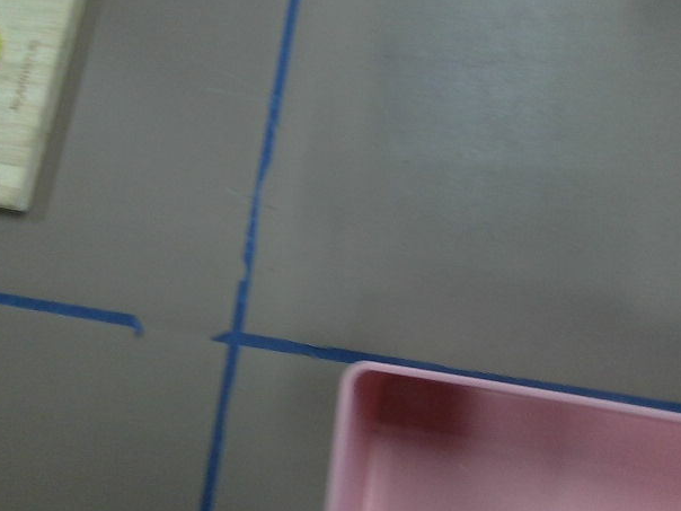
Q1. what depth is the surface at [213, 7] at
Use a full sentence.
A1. The range from the camera to the surface at [213, 7] is 0.486 m.

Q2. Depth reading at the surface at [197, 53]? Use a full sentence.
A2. From the lens, the surface at [197, 53] is about 0.479 m away.

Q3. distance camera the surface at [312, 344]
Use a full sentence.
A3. As far as I can tell, the surface at [312, 344] is 0.409 m from the camera.

